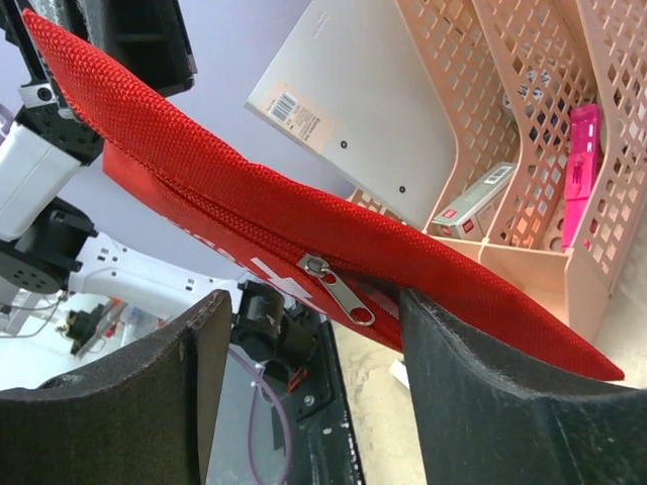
> How far back from the lens is the point at (491, 369)?
Around 78 mm.
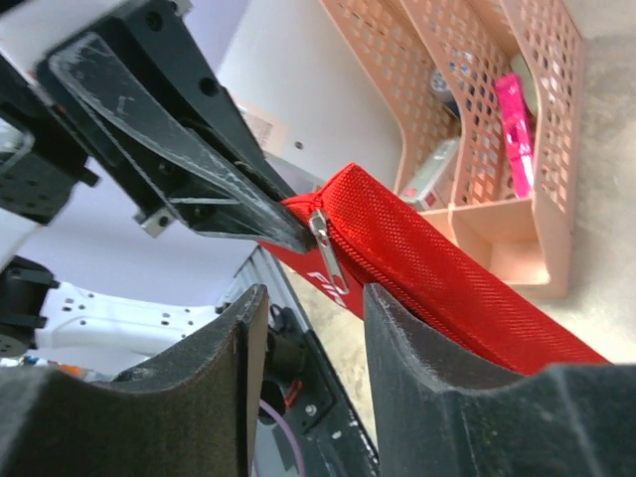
> How far back from the lens is the point at (34, 189)?
Around 295 mm.
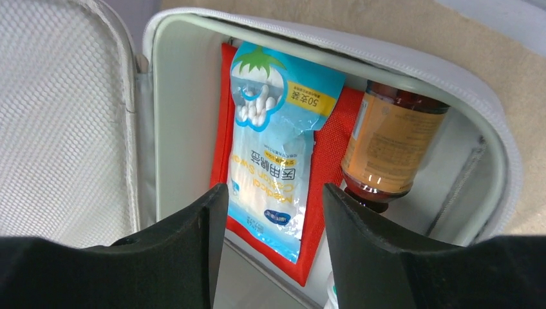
> How far back from the lens is the point at (487, 132)?
Around 96 mm.
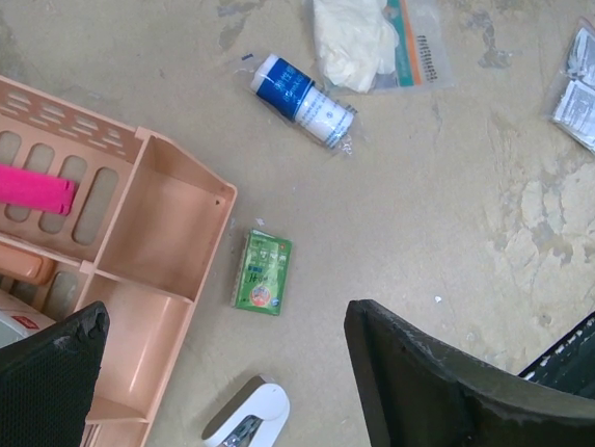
> How far back from the lens is the point at (593, 387)?
Around 414 mm.
